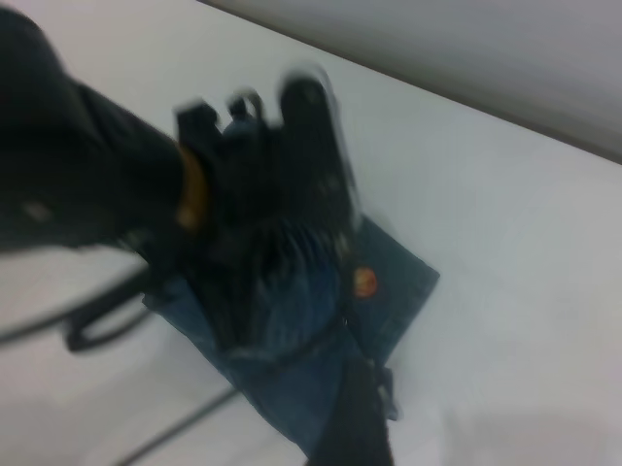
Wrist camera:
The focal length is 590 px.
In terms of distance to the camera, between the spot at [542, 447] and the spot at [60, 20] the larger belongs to the spot at [60, 20].
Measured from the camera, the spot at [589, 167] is 0.518m away.
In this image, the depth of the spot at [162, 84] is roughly 0.614m.
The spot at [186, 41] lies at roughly 0.619m from the camera.
